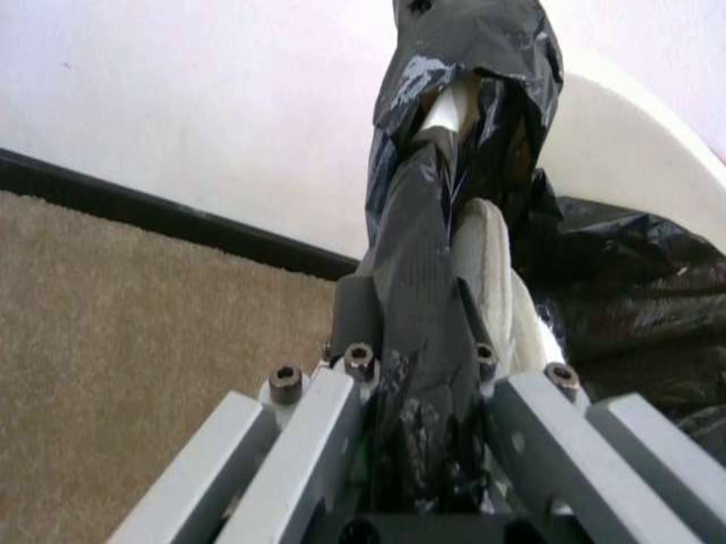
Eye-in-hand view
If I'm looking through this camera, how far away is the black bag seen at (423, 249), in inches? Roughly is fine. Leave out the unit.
4
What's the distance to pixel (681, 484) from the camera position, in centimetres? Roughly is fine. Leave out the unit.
7
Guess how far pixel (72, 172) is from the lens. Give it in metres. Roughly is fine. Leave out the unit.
0.45
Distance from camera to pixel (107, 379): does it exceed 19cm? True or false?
true
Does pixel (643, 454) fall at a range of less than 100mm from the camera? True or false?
true
